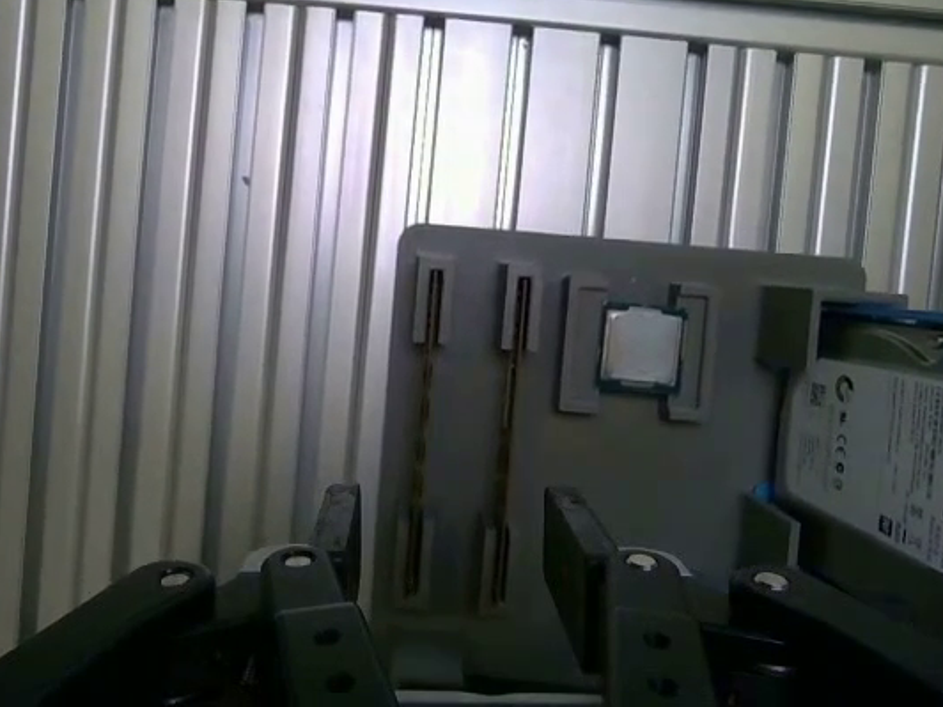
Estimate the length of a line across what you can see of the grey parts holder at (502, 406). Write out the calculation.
True size ~ 16.5 cm
Edge pixels: (384, 452), (757, 481)
Size in the image = sqrt((757 - 384)**2 + (481 - 452)**2) = 374 px
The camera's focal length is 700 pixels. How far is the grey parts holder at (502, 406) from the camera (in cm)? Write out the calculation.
Distance from the camera = focal length * true size / size in the image = 700 * 16.5 / 374 = 30.9 cm
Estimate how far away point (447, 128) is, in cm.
30.9
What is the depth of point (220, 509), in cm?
31.2
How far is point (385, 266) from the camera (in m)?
0.309
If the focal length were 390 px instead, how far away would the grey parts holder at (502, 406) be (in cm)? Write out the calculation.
Distance from the camera = focal length * true size / size in the image = 390 * 16.5 / 374 = 17.2 cm
